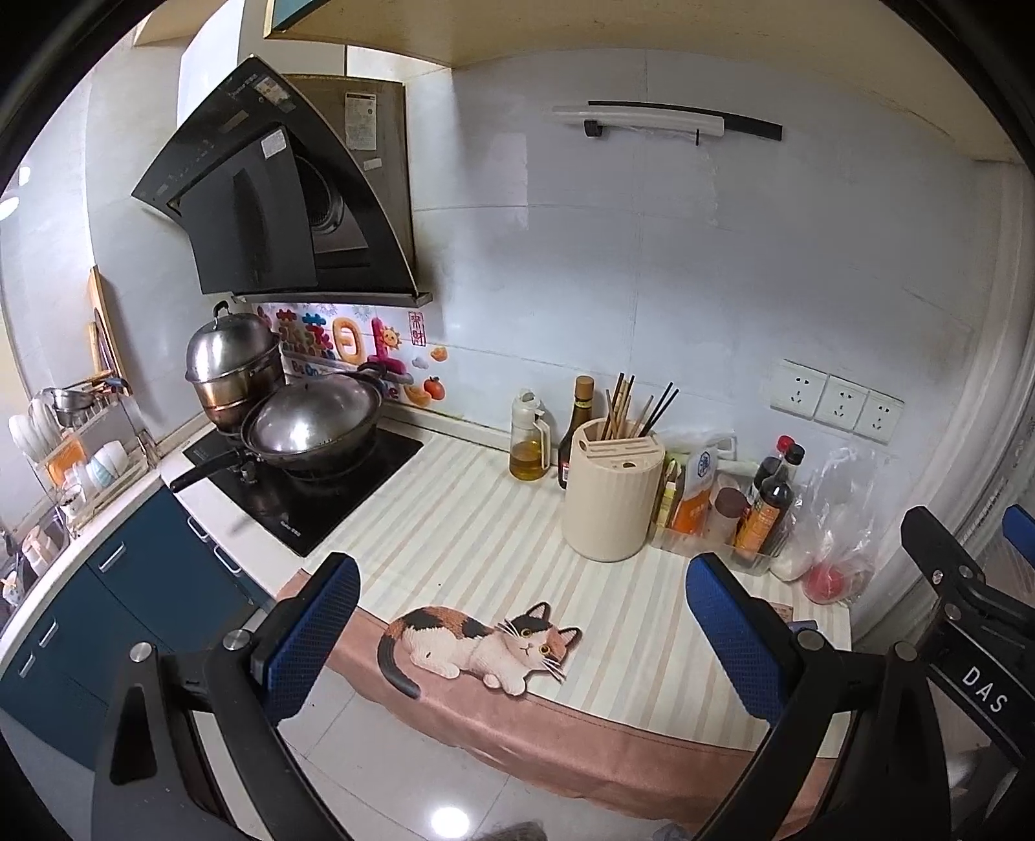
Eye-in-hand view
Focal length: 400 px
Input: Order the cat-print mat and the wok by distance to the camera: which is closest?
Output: The cat-print mat
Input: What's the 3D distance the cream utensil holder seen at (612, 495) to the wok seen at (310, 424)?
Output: 58.7 centimeters
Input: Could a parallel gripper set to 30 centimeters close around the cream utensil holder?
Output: Yes
